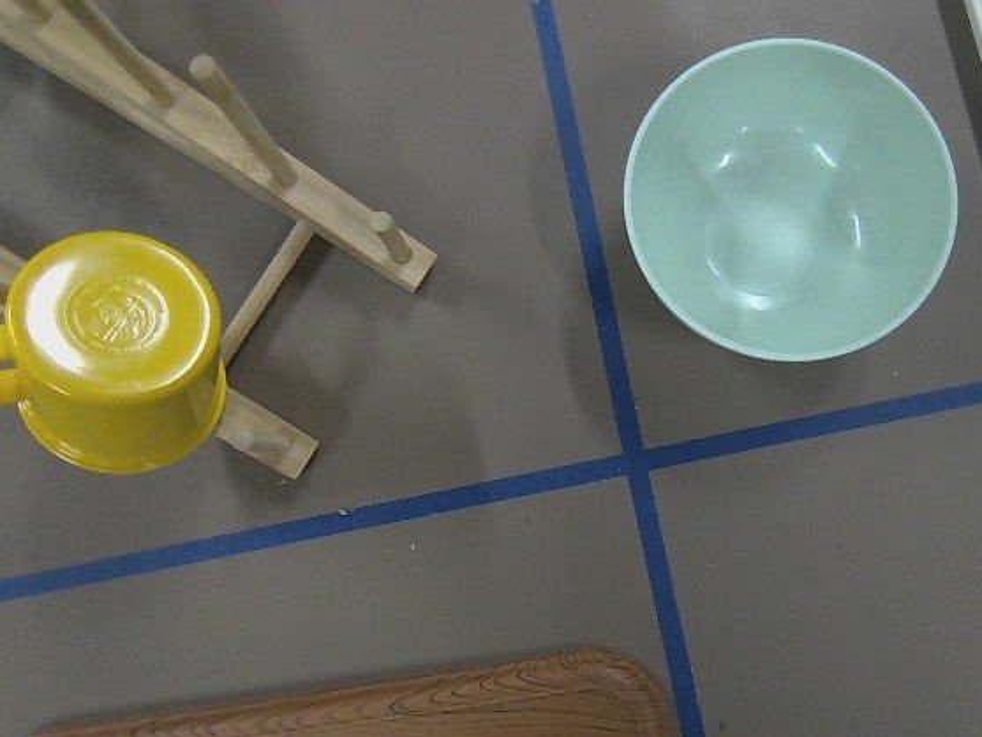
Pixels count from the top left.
1. the bowl how wide
[centimeters] Return JSON.
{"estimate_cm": 13.3}
2. Give me the depth of the wooden rack. [centimeters] Return JSON.
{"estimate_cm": 35.6}
3. The bowl vs the yellow cup, which is nearer the lens? Return JSON.
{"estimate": "yellow cup"}
